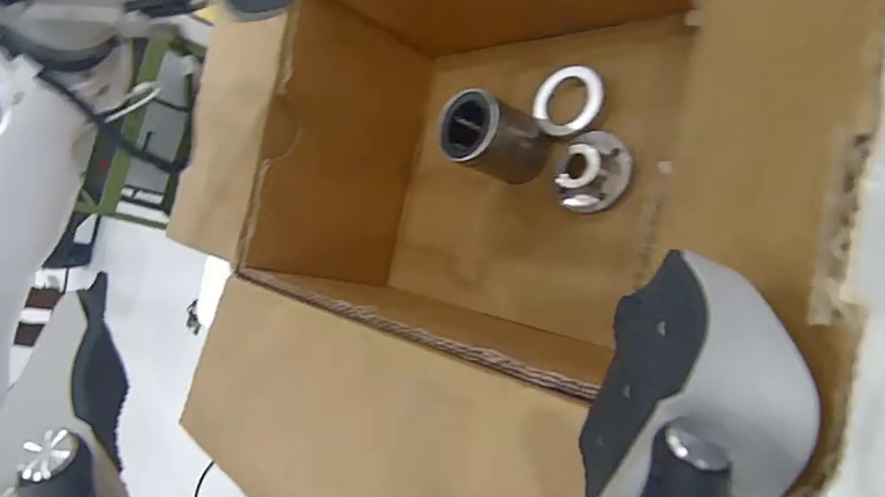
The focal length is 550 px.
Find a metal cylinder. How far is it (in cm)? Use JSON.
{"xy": [486, 134], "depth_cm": 36.7}
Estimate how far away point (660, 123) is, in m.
0.345
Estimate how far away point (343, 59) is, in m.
0.457
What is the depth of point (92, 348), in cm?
10.0
